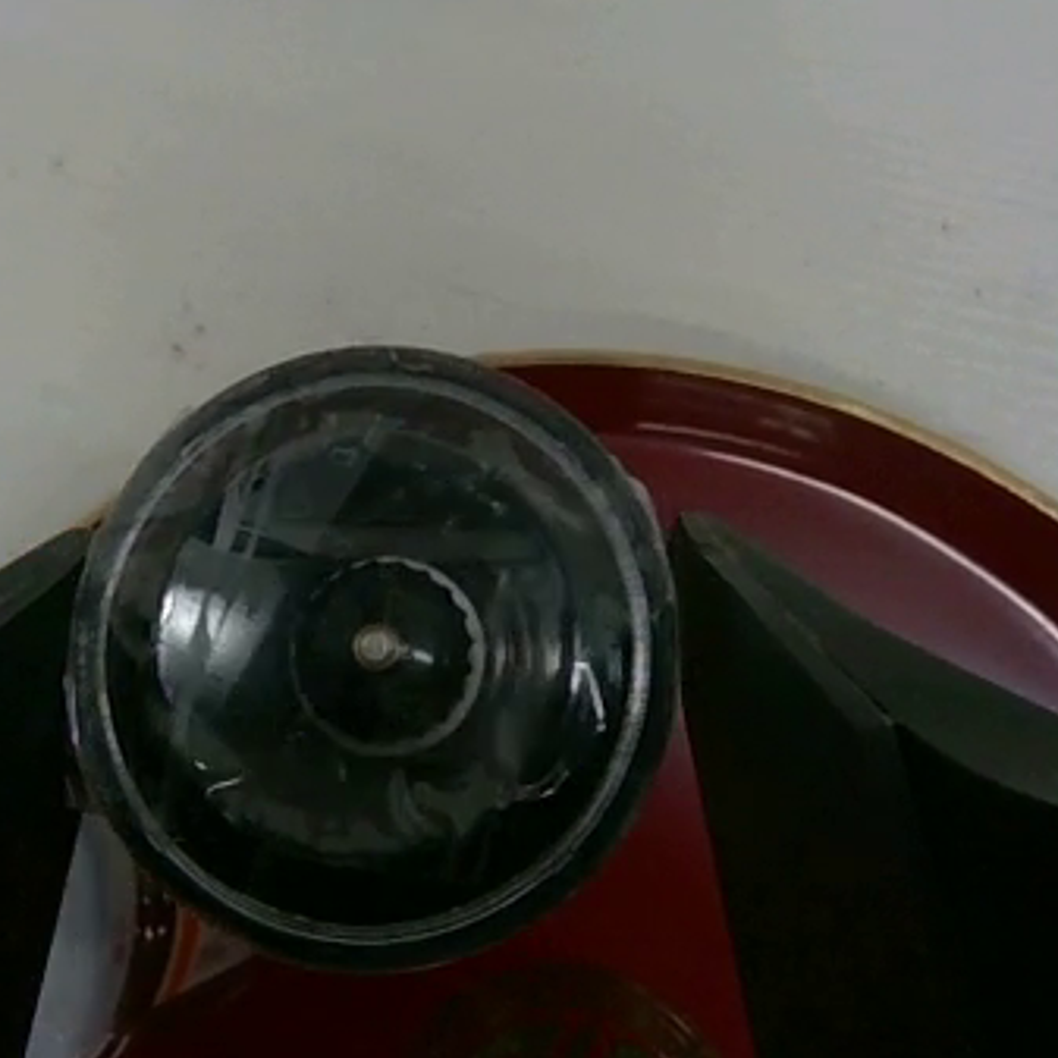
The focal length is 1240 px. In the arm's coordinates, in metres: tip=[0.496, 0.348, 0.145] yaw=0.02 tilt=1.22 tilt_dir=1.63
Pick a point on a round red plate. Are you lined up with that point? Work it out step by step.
Round red plate: pixel (883, 513)
Going straight down, the gripper lands at: (391, 551)
Offset right in the image ≈ 0.083 m
Offset up in the image ≈ 0.027 m
Image right, in the arm's axes = (cos(yaw), sin(yaw)) = (cos(0.02), sin(0.02)) = (1.000, 0.020)
Image up, in the arm's axes = (-sin(yaw), cos(yaw)) = (-0.020, 1.000)
Move = offset right × image right + offset up × image up = 0.083 × (1.000, 0.020) + 0.027 × (-0.020, 1.000) = (0.082, 0.029) m
New position = tip + move = (0.496, 0.348) + (0.082, 0.029) = (0.578, 0.377) m
Length of the move = √(0.082² + 0.029²) = 0.087 m
Lined up (within 0.02 m)? 0.087 ≥ 0.02, so no
